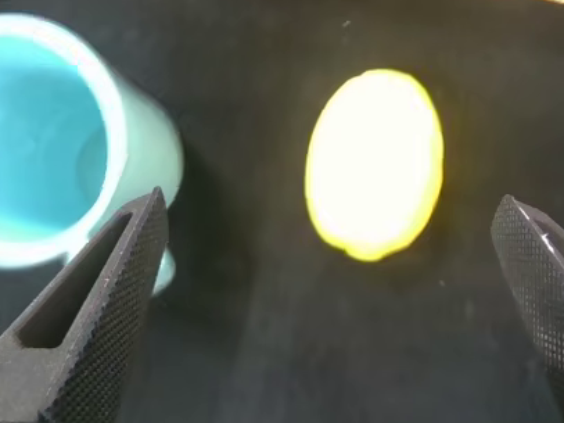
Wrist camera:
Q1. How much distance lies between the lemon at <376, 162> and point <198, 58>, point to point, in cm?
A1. 11.4cm

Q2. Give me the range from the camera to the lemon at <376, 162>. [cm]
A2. 19.0cm

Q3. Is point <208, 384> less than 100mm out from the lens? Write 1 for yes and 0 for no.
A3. 0

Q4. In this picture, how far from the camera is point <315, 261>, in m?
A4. 0.236m

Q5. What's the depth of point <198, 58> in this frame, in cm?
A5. 24.1cm

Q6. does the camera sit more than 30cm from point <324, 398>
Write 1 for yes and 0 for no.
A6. 0

